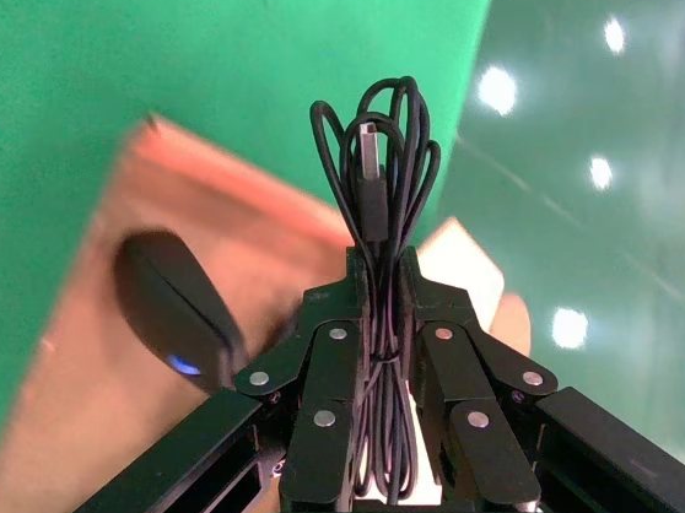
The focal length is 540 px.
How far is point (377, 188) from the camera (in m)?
0.14
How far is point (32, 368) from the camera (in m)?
0.26
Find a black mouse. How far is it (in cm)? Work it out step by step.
Location: (172, 304)
Edges: (138, 337), (215, 288)
Size in the image = sqrt((215 - 138)**2 + (337 - 288)**2) = 91 px
True size ~ 4.8 cm
Distance from the camera = focal length * true size / size in the image = 540 * 4.8 / 91 = 28.5 cm
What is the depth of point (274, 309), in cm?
34.3
